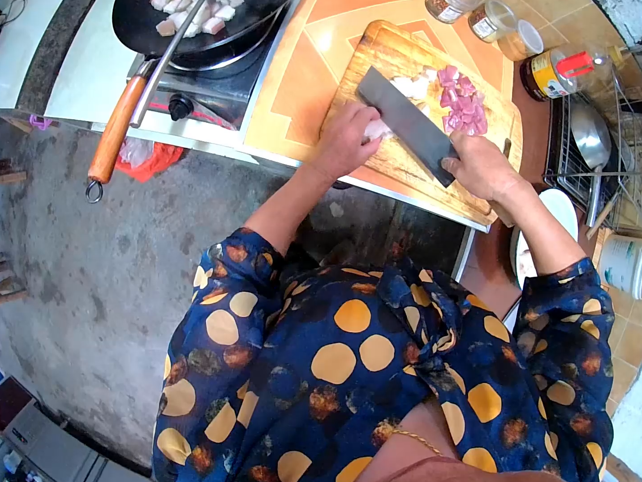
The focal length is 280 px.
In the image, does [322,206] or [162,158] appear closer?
[162,158]

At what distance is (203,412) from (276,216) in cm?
23.7

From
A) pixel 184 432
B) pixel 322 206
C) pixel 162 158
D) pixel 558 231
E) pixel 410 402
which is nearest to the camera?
pixel 184 432

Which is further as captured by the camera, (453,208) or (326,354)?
(453,208)

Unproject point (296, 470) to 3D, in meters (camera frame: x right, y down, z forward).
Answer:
(-0.016, 0.142, 0.127)

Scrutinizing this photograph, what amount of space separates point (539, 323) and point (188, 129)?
0.701 meters

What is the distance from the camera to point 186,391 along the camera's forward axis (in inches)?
6.38

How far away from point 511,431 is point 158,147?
1095 mm

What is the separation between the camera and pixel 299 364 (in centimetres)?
18.2

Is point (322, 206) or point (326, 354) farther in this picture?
point (322, 206)

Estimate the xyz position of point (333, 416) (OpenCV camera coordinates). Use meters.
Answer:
(0.007, 0.118, 0.159)

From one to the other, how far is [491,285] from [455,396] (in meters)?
0.468

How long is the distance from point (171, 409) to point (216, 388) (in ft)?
0.135

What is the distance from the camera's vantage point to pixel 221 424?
0.148 m

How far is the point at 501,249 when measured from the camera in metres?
0.507

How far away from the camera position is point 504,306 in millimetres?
464

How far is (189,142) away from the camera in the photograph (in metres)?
0.782

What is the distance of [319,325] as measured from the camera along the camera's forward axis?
21.2cm

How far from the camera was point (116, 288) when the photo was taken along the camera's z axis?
1090 mm

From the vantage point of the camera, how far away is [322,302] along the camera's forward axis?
24.5cm

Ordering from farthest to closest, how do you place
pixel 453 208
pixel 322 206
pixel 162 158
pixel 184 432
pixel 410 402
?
pixel 322 206 → pixel 162 158 → pixel 453 208 → pixel 410 402 → pixel 184 432

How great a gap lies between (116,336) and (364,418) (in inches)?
61.25

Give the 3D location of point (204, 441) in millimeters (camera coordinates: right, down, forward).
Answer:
(-78, 133, 135)
